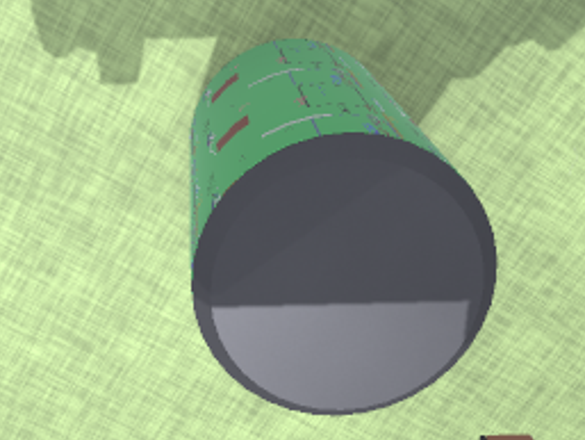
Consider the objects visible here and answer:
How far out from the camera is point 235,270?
0.193 m

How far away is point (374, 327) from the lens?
0.201m

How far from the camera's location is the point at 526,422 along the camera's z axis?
0.359m

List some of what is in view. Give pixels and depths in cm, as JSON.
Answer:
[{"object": "can", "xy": [328, 235], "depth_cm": 19.3}]

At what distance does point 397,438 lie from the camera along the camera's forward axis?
356 mm

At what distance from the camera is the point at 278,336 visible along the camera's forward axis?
0.654ft
